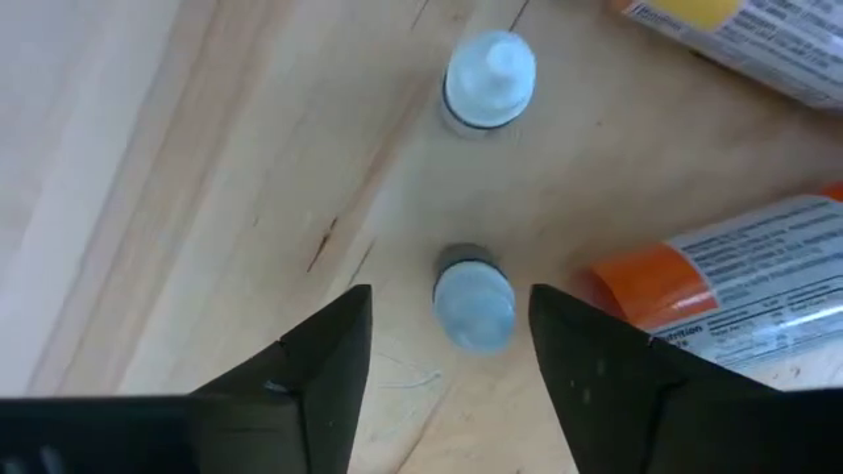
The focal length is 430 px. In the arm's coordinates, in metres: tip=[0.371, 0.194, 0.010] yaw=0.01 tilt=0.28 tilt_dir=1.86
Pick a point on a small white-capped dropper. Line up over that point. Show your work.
Small white-capped dropper: at (474, 296)
Where the gripper would land: (463, 309)
Offset right in the picture ≈ 0.002 m
Offset up in the picture ≈ 0.009 m
Picture right, in the arm's axes = (cos(yaw), sin(yaw)) = (cos(0.01), sin(0.01)) = (1.000, 0.010)
Picture up, in the arm's axes = (-sin(yaw), cos(yaw)) = (-0.010, 1.000)
Move = offset right × picture right + offset up × picture up = 0.002 × (1.000, 0.010) + 0.009 × (-0.010, 1.000) = (0.002, 0.009) m
New position = tip + move = (0.371, 0.194) + (0.002, 0.009) = (0.373, 0.203) m
Length of the move = √(0.002² + 0.009²) = 0.009 m
Lined up before moving (within 0.02 m)? 0.009 < 0.02, so yes
